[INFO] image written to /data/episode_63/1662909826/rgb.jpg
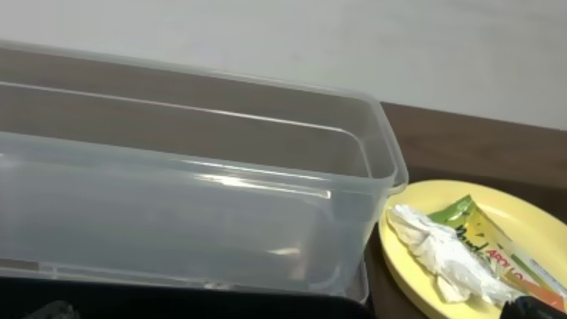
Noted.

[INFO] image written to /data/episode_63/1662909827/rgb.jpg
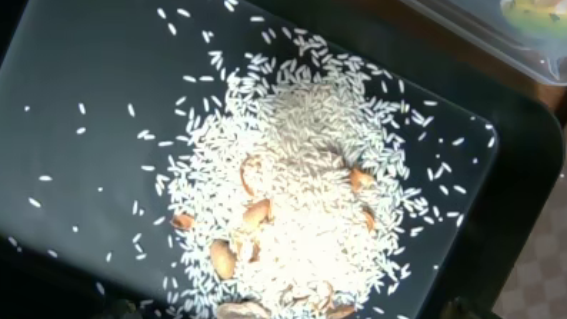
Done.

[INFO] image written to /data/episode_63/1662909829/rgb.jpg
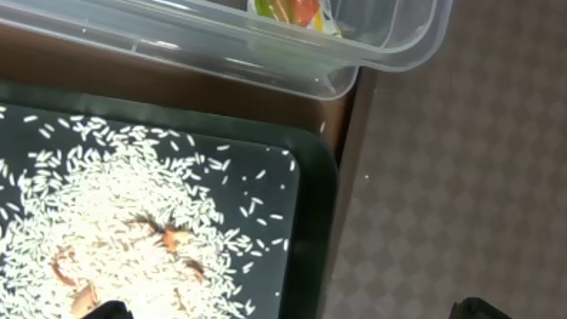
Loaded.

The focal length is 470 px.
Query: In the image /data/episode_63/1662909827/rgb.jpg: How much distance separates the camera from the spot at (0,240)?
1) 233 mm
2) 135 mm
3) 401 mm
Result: 1) 233 mm
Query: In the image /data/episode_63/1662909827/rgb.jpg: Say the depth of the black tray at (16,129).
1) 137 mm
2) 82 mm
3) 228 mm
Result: 3) 228 mm
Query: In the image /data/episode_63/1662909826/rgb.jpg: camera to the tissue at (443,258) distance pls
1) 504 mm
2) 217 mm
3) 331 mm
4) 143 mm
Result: 3) 331 mm
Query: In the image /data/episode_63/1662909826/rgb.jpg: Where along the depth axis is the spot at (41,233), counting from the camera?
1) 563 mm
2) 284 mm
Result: 2) 284 mm
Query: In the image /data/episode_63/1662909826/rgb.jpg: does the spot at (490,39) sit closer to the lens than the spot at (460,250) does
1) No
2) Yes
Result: 1) No
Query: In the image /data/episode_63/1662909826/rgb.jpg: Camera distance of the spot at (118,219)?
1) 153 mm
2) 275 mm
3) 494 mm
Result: 2) 275 mm
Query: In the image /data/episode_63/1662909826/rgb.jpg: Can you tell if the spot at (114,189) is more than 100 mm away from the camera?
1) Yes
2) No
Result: 1) Yes
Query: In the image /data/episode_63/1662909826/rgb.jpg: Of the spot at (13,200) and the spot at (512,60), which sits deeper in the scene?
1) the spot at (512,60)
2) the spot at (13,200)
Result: 1) the spot at (512,60)
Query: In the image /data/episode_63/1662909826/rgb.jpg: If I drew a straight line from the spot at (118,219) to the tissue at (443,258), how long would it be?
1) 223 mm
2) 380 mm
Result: 1) 223 mm
